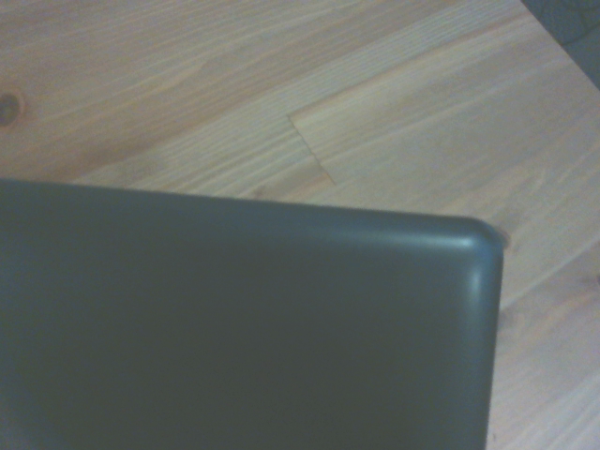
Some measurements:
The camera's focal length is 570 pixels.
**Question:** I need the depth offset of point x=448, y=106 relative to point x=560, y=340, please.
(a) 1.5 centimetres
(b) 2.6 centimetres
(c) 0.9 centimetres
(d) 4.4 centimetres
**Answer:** d

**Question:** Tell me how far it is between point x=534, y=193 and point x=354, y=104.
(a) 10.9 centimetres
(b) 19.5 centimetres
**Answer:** a

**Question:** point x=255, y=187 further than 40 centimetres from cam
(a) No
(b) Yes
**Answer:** a

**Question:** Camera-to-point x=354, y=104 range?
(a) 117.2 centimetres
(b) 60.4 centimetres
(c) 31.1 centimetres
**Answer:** c

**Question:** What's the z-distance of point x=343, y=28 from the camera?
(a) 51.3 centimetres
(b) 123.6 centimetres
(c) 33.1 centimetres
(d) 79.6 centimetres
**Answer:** c

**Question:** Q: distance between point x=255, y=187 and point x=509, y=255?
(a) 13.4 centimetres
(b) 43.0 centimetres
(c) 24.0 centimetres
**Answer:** a

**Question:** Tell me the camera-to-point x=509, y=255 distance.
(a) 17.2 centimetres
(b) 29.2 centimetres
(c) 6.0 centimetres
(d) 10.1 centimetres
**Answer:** b

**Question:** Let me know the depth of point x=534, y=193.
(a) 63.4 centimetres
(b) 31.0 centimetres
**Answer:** b

